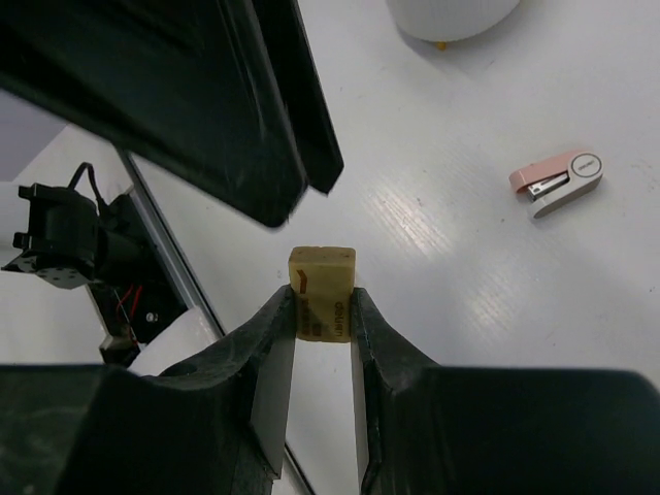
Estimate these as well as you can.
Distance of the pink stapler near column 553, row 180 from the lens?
327 mm
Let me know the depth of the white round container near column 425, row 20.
378 mm
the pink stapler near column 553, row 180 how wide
38 mm
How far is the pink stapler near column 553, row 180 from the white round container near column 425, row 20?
192 mm
